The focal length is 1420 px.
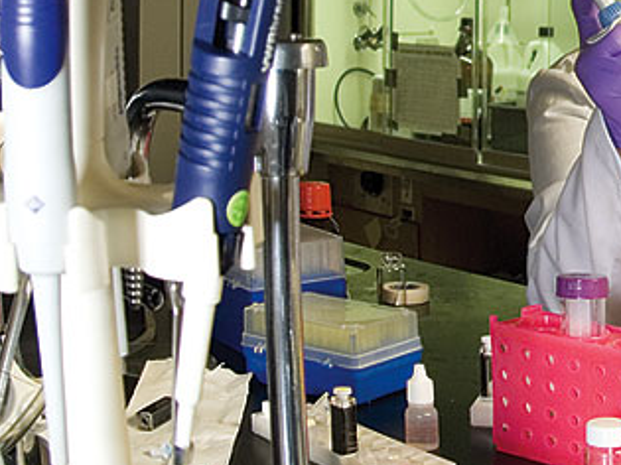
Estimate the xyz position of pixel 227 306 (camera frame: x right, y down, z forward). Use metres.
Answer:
(-0.09, 0.08, 1.63)

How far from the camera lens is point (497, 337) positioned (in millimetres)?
1256

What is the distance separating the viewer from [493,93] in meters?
4.22

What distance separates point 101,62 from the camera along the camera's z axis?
27.4 inches

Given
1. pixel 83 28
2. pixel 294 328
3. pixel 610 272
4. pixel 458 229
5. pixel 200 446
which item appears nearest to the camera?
pixel 83 28

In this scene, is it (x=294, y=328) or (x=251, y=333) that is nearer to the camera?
(x=294, y=328)

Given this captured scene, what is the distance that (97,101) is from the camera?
0.70 metres

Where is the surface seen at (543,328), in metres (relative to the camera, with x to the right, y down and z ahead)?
(0.20, 0.08, 1.25)

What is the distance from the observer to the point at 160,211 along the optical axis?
27.9 inches

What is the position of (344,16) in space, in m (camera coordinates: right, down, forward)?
(0.11, -0.72, 4.72)

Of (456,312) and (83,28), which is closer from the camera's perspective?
(83,28)

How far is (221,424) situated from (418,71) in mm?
3195

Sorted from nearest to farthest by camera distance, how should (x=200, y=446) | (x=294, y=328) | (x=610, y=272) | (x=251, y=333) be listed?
1. (x=294, y=328)
2. (x=200, y=446)
3. (x=251, y=333)
4. (x=610, y=272)

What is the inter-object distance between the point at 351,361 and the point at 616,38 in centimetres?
47

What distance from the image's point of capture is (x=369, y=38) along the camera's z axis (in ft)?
15.3

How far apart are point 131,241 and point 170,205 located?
3 cm

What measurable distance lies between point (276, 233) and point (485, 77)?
11.4 ft

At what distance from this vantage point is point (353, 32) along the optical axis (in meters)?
4.72

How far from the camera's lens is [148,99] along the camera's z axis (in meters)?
0.83

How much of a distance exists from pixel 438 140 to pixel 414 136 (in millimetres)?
108

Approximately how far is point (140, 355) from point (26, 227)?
92 cm

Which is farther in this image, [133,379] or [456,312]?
[456,312]

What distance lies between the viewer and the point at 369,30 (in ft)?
15.3
